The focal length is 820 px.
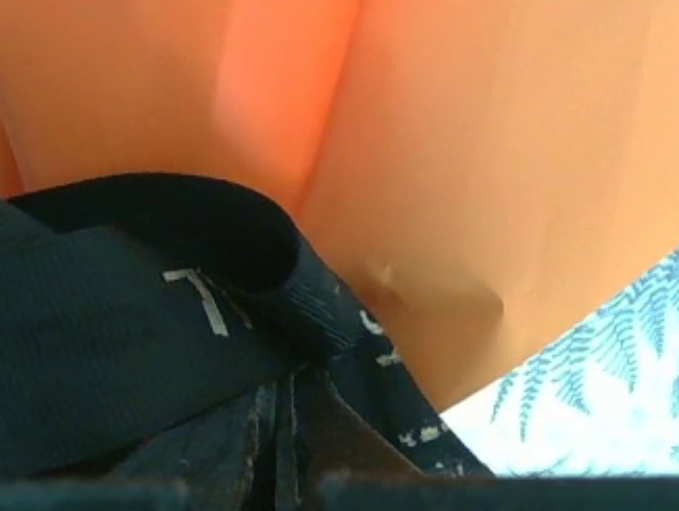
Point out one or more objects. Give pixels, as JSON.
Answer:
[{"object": "narrow black ribbon", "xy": [90, 332]}]

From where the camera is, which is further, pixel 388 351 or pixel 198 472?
pixel 388 351

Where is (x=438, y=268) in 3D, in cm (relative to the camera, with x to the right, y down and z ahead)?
(1.7, 0.2, 14.2)

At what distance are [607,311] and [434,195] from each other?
0.215 m

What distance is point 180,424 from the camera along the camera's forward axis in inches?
3.89

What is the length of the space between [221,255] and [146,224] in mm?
13

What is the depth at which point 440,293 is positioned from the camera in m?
0.143

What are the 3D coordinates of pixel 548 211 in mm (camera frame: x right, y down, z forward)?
(35, -7, 141)

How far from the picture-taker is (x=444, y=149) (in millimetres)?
140

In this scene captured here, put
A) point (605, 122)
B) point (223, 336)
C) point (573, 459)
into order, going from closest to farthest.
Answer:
point (223, 336) < point (605, 122) < point (573, 459)

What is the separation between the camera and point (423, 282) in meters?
0.143

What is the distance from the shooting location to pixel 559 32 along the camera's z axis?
0.136 meters

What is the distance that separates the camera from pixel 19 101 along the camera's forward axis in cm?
12.4

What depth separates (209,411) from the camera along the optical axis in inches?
4.03

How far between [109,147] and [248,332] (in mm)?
38

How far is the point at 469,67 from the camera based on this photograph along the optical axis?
138mm

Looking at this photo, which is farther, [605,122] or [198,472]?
[605,122]

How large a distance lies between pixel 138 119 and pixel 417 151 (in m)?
0.048
